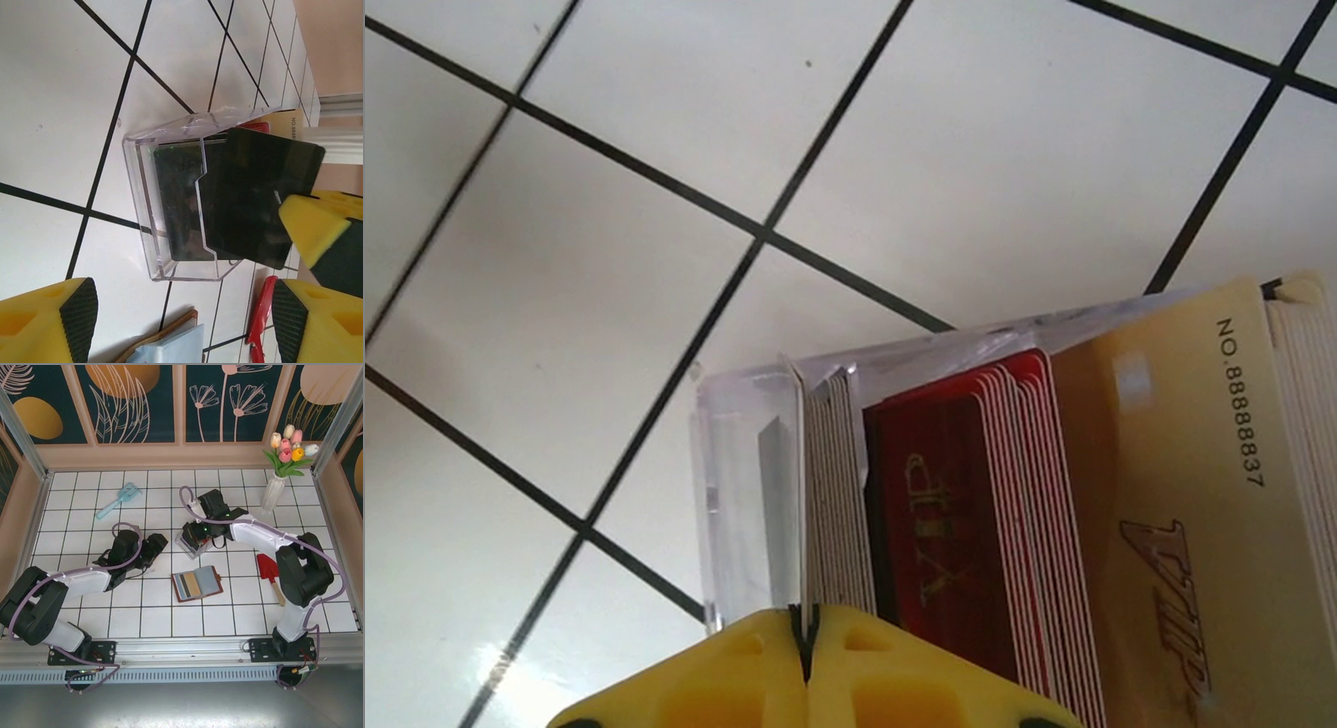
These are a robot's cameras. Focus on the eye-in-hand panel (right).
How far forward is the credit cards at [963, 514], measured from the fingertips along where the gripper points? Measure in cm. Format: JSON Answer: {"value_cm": 2.7}
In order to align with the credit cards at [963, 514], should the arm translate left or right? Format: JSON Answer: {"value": "right"}
